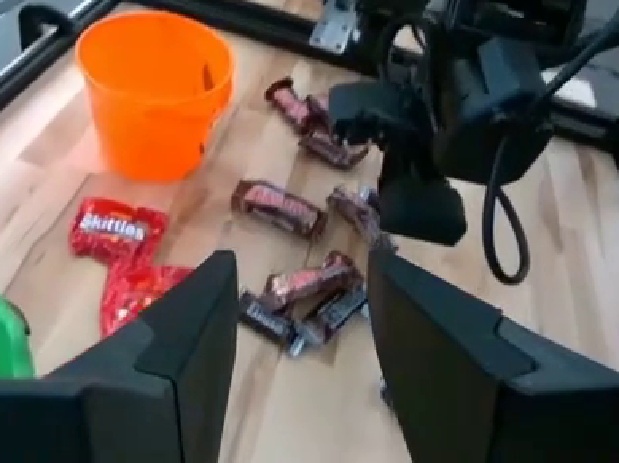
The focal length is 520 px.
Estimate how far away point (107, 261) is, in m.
0.449
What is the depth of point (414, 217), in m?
0.375
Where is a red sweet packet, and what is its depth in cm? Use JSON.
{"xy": [116, 233], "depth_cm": 45.9}
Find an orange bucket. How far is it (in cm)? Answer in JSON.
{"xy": [151, 56], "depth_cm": 55.0}
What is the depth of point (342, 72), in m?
0.723
